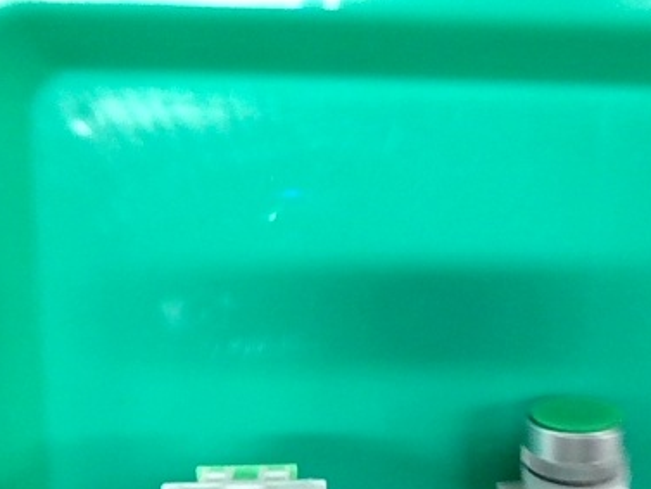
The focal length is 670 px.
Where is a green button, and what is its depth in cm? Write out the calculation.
Location: (574, 415)
Opposite edges: (530, 415), (620, 415)
Size in pixels = 620 - 530 = 90 px
Real size: about 2.5 cm
Distance from the camera = focal length * real size / size in pixels = 670 * 2.5 / 90 = 18.6 cm
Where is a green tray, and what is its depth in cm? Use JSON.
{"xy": [313, 211], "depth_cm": 19.3}
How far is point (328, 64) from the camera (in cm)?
18.0
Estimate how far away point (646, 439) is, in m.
0.206
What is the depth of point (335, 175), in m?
0.191
